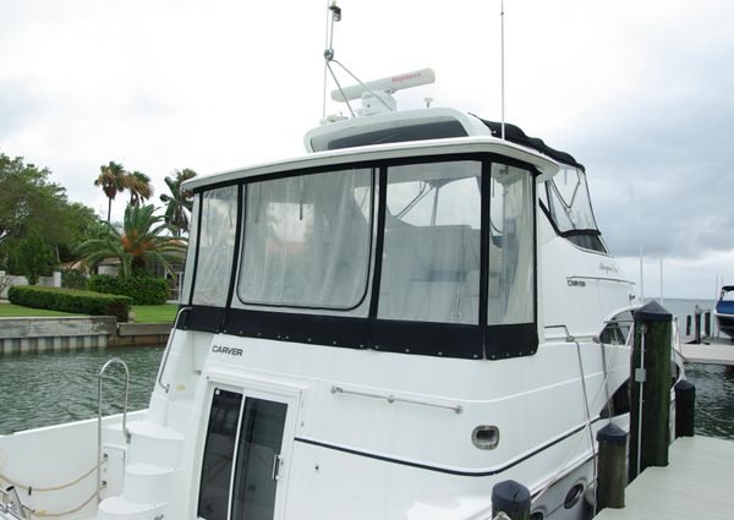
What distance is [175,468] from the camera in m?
4.02

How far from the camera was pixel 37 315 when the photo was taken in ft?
79.9

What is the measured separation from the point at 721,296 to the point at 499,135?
24771 mm

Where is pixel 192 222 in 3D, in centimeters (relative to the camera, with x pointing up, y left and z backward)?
(33, 151, -480)

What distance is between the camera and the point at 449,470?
312 centimetres

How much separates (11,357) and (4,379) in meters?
4.31

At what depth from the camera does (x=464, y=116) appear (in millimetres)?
4422

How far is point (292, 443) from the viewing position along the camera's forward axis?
3.53m

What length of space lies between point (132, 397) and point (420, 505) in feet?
45.5

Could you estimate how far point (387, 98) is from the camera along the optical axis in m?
5.61

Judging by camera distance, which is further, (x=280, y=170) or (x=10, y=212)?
(x=10, y=212)

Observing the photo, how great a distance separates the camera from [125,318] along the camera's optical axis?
25016mm

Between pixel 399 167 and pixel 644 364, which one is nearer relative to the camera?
pixel 399 167

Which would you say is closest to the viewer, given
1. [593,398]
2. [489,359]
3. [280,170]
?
[489,359]

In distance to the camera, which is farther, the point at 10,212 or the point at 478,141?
the point at 10,212

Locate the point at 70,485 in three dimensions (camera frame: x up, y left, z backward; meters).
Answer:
(-1.94, 2.55, -4.76)

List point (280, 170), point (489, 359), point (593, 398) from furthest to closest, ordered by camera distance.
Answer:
point (593, 398)
point (280, 170)
point (489, 359)

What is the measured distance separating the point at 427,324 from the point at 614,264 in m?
3.36

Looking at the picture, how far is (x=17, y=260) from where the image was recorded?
36062 mm

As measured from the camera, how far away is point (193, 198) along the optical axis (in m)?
4.81

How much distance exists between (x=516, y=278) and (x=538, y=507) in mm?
1588

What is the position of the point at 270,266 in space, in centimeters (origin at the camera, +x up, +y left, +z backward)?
(-5, 73, -419)

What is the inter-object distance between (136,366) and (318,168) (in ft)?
58.0
